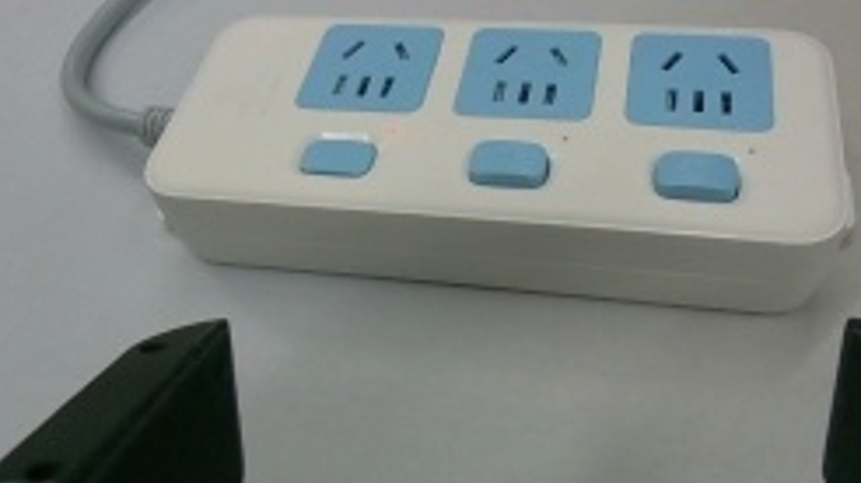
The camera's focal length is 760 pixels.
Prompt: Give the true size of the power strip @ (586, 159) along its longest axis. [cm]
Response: 16.6 cm

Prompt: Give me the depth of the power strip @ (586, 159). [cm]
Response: 17.8 cm

